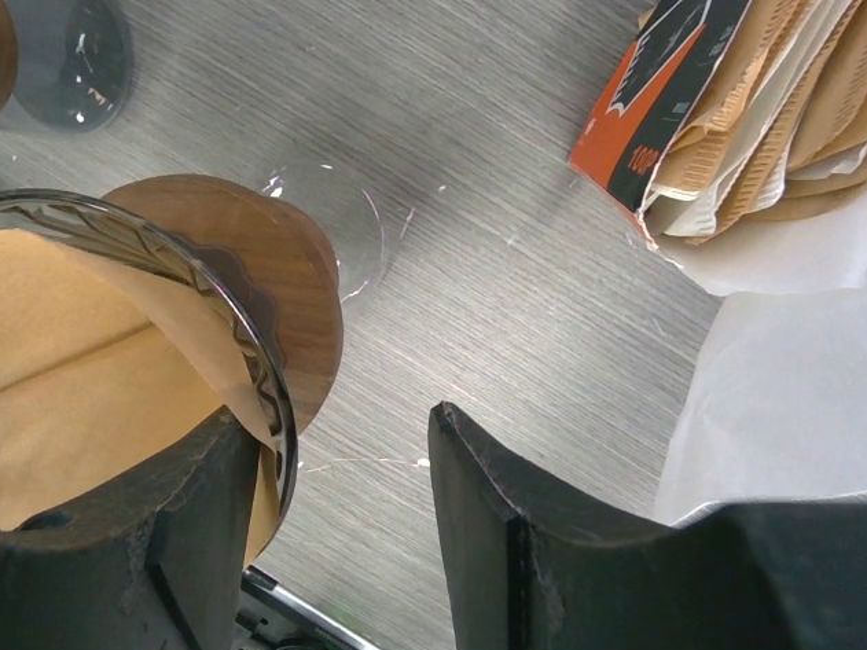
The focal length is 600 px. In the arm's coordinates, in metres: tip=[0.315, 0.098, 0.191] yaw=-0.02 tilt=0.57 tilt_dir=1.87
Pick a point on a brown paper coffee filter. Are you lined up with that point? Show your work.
Brown paper coffee filter: pixel (36, 357)
Going straight down, the gripper lands at: (416, 261)
Offset right in the picture: about -0.076 m
Offset up in the picture: about 0.012 m, ignoring height (the point only appears below the landing spot because of the viewpoint)
Picture right, in the arm's axes = (cos(yaw), sin(yaw)) = (cos(-0.02), sin(-0.02)) = (1.000, -0.020)
Picture up, in the arm's axes = (-sin(yaw), cos(yaw)) = (0.020, 1.000)
Move = offset right * picture right + offset up * picture up = -0.076 * (1.000, -0.020) + 0.012 * (0.020, 1.000) = (-0.076, 0.014) m
Target = tip + move = (0.315, 0.098) + (-0.076, 0.014) = (0.239, 0.112) m
Distance to move = sqrt((-0.076)^2 + 0.014^2) = 0.077 m
Lined up (within 0.02 m)? 0.077 >= 0.02, so no
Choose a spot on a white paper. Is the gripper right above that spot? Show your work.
White paper: pixel (814, 415)
Going straight down, the gripper lands at: (416, 261)
Offset right in the picture: about 0.102 m
Offset up in the picture: about 0.010 m, ignoring height (the point only appears below the landing spot because of the viewpoint)
Picture right, in the arm's axes = (cos(yaw), sin(yaw)) = (cos(-0.02), sin(-0.02)) = (1.000, -0.020)
Picture up, in the arm's axes = (-sin(yaw), cos(yaw)) = (0.020, 1.000)
Move = offset right * picture right + offset up * picture up = 0.102 * (1.000, -0.020) + 0.010 * (0.020, 1.000) = (0.102, 0.008) m
Target = tip + move = (0.315, 0.098) + (0.102, 0.008) = (0.417, 0.106) m
Distance to move = sqrt(0.102^2 + 0.008^2) = 0.102 m
Lined up (within 0.02 m)? 0.102 >= 0.02, so no
